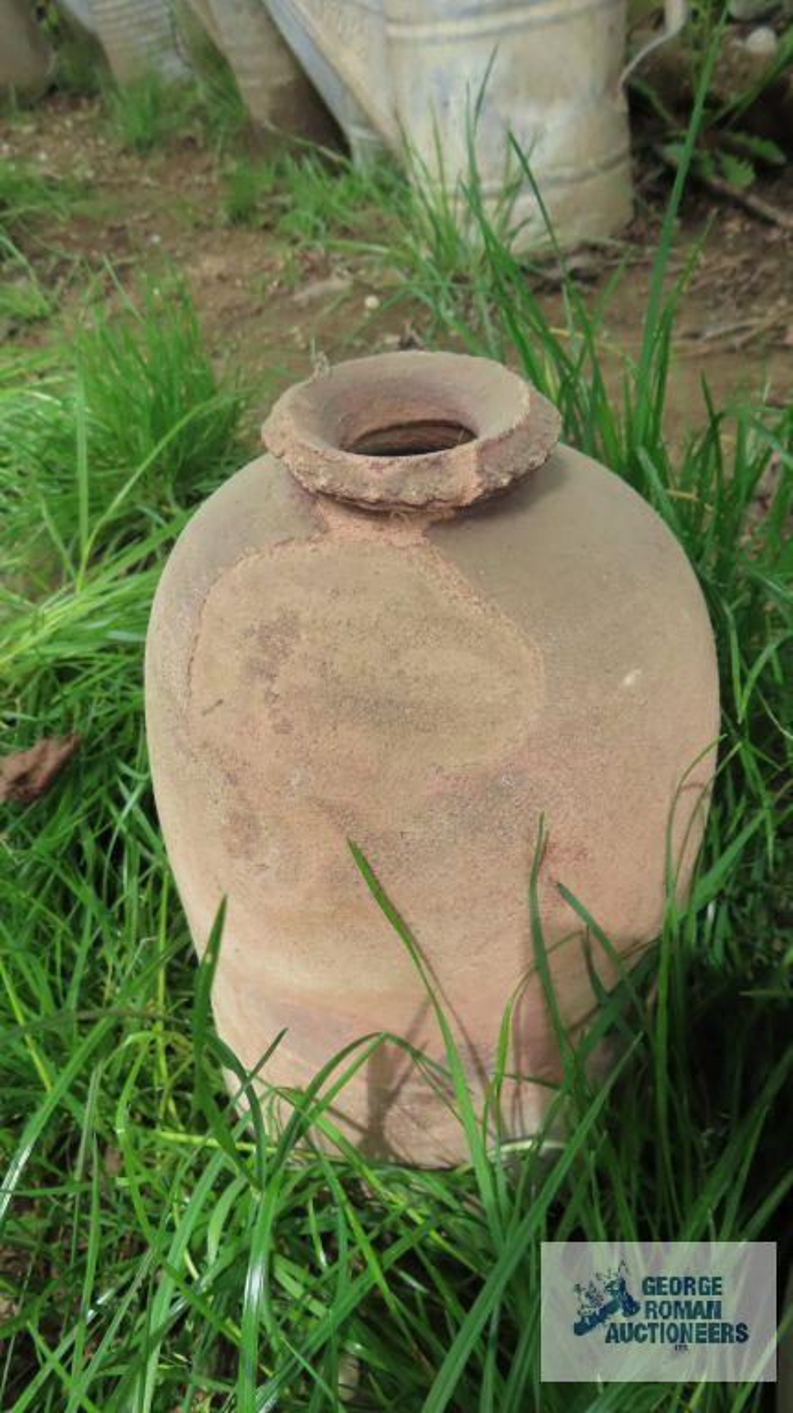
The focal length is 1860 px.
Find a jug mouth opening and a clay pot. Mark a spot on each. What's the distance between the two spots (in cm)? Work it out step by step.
Jug mouth opening: at (413, 433), depth ≈ 88.5 cm
Clay pot: at (424, 729), depth ≈ 78.2 cm
Offset in the image plane ≈ 14.0 cm
Depth offset = 88.5 - 78.2 = 10.3 cm
Total distance = √(offset in the image plane² + depth offset²) = √(14.0² + 10.3²) = 17.4 cm
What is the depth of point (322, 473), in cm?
79.4
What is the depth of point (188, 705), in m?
0.831
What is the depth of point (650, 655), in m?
0.822
